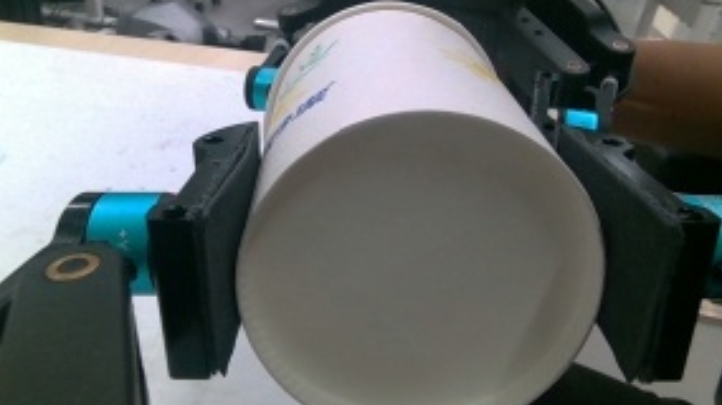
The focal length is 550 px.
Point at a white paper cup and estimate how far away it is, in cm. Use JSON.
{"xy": [421, 259], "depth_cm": 7.7}
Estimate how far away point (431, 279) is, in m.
0.078
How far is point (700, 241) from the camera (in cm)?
7.1
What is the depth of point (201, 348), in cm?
7.7
